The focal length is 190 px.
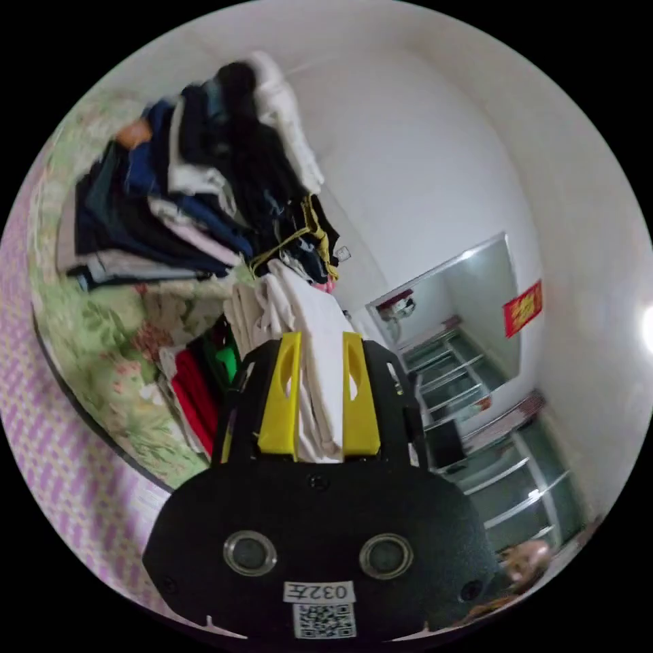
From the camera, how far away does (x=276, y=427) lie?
0.217 ft

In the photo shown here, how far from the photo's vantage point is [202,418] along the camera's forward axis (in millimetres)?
211

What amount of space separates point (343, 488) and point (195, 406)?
25.3cm

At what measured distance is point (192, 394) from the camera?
0.690ft

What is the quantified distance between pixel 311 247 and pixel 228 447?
31.87 inches

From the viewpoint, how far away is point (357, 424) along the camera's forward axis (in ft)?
0.224

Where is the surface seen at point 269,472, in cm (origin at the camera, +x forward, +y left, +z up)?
(4.7, 1.8, -4.2)

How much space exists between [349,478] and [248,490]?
0.098 ft

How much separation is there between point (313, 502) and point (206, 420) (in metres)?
0.246

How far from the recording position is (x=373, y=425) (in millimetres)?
68

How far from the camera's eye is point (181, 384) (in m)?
0.202

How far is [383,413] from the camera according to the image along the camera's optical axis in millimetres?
72

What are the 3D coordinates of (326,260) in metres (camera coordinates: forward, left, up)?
(0.903, 0.014, 0.358)

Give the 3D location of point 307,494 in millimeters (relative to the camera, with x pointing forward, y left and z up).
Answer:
(42, 6, -45)

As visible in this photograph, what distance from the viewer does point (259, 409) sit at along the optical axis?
0.235ft

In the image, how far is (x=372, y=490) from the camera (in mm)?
43
